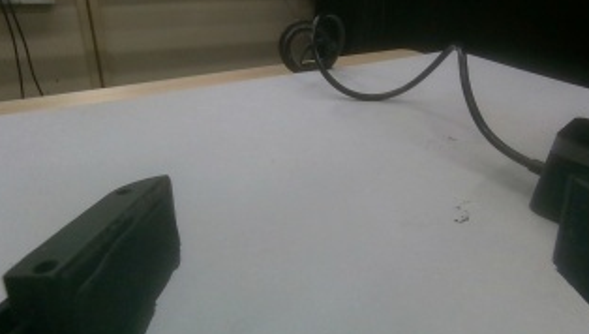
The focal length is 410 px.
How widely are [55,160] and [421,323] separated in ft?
0.866

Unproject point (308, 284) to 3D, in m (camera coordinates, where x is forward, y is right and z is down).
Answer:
(0.206, 0.007, 0.059)

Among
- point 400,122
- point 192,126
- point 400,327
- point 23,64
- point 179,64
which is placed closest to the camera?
point 400,327

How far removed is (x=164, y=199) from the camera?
8.2 cm

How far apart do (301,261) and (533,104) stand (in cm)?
39.5

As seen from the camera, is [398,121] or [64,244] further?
[398,121]

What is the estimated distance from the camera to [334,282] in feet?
0.684

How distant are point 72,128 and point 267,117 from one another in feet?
0.526

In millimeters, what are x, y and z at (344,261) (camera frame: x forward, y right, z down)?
(222, 27, 52)

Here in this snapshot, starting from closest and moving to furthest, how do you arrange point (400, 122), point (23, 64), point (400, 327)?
1. point (400, 327)
2. point (400, 122)
3. point (23, 64)

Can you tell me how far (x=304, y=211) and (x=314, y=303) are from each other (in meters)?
0.075

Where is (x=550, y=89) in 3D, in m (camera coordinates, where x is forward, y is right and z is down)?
(0.519, 0.343, -0.104)

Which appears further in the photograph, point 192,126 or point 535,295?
point 192,126

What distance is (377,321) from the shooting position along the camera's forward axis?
188 millimetres

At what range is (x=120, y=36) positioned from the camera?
139.3 centimetres

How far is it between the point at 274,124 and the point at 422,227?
0.567 ft

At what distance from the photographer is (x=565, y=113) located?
0.443 meters

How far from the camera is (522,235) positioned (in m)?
0.247

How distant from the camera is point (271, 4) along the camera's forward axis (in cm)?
162.4

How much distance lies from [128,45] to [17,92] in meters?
0.357

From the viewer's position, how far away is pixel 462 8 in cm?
93.8

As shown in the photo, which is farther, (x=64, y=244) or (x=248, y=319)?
(x=248, y=319)

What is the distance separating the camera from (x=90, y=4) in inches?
51.18
